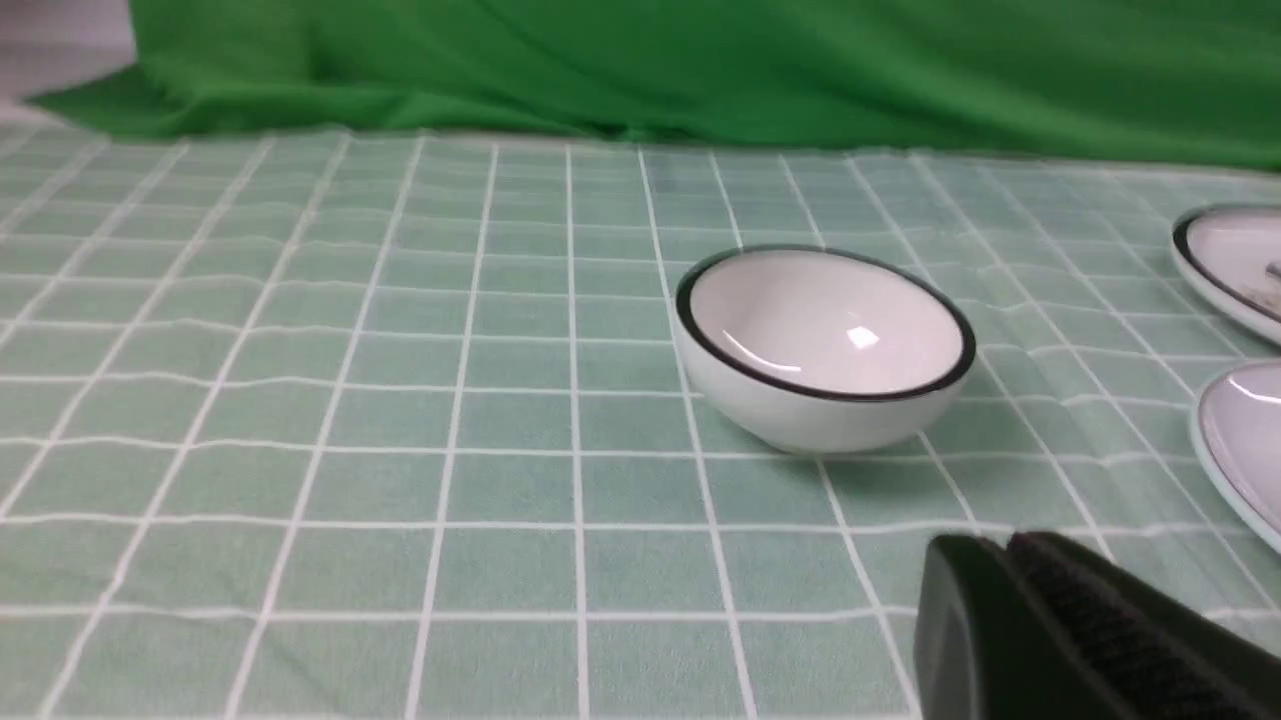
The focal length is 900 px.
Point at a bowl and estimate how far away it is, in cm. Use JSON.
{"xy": [825, 346], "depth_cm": 38.0}
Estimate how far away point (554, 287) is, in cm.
44.7
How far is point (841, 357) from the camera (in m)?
0.375
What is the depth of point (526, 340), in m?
0.406
